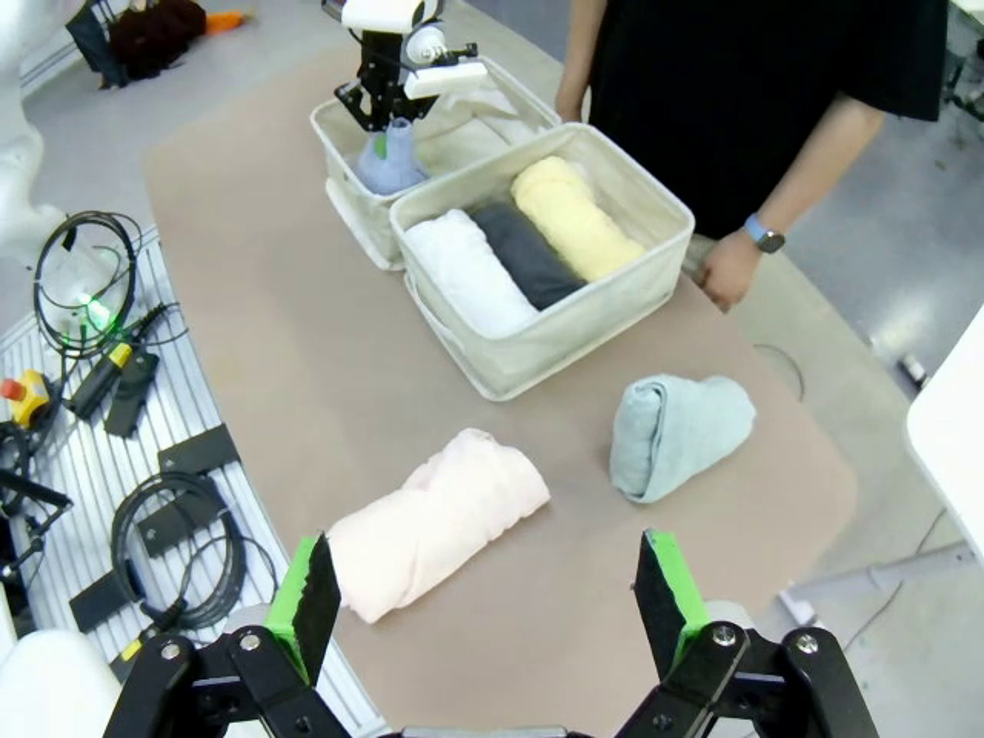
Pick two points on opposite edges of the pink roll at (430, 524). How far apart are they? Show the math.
Physical span ≈ 9.4 cm
Edges: (402, 487), (461, 566)
Span in pixels = √((461 - 402)² + (566 - 487)²) = 99 px
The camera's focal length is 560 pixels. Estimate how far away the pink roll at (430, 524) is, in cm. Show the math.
Depth = focal length × physical span / span in pixels = 560 × 9.4 / 99 = 53.2 cm
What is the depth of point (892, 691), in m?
1.200
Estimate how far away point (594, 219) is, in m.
0.636
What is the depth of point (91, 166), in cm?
218.6
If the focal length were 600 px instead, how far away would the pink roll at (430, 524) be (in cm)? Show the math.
Depth = focal length × physical span / span in pixels = 600 × 9.4 / 99 = 57.0 cm
